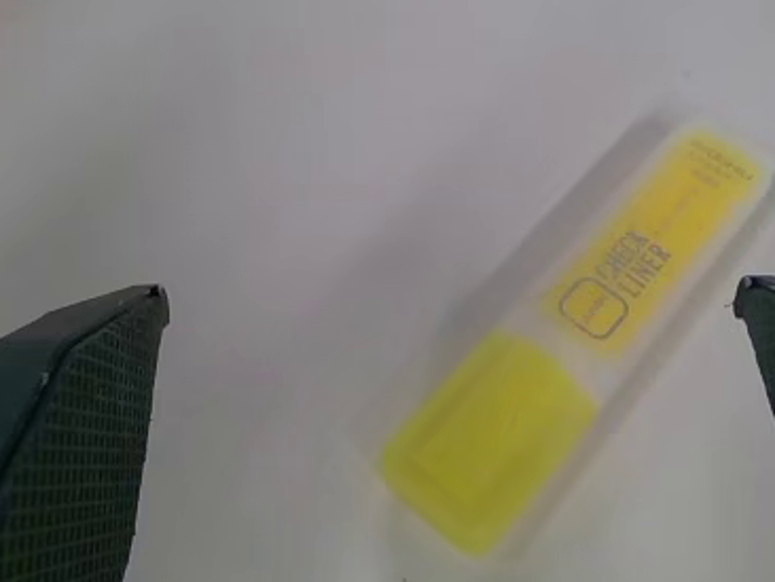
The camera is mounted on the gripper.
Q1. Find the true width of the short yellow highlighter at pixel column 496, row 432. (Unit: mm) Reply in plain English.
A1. The breadth of the short yellow highlighter at pixel column 496, row 432 is about 26 mm.

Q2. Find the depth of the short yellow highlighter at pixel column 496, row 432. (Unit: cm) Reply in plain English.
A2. The range from the camera to the short yellow highlighter at pixel column 496, row 432 is 15.0 cm.

